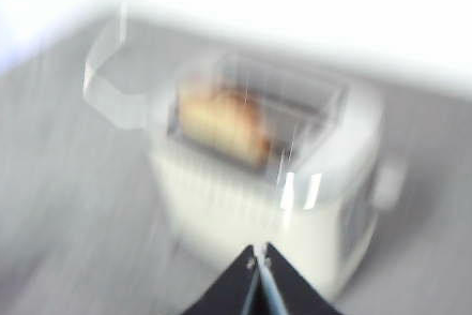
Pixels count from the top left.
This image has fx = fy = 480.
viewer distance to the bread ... 48.8 centimetres
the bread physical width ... 5.9 centimetres
